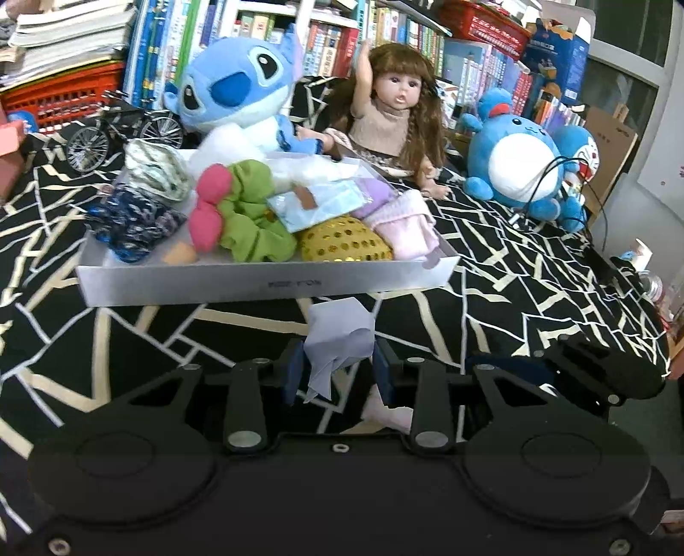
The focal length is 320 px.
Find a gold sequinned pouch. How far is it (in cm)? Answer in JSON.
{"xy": [344, 246], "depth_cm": 24.8}
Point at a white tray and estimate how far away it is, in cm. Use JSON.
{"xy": [265, 284], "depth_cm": 21.3}
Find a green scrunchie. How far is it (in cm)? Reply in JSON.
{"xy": [252, 222], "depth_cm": 23.8}
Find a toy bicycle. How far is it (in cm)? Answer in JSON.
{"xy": [124, 132], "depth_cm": 33.7}
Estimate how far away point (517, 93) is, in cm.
63.0
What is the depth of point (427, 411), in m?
0.068
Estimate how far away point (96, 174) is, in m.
0.310
